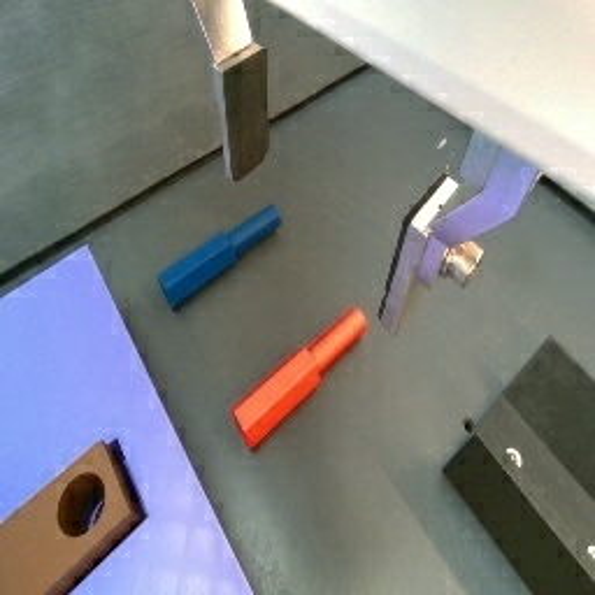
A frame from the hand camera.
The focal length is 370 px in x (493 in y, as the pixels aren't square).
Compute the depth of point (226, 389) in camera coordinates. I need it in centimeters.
~24.3 cm.
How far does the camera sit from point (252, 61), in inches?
~4.4 in.
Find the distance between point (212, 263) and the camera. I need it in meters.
~0.269 m.
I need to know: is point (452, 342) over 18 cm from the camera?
Yes.
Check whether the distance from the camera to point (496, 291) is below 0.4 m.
Yes.
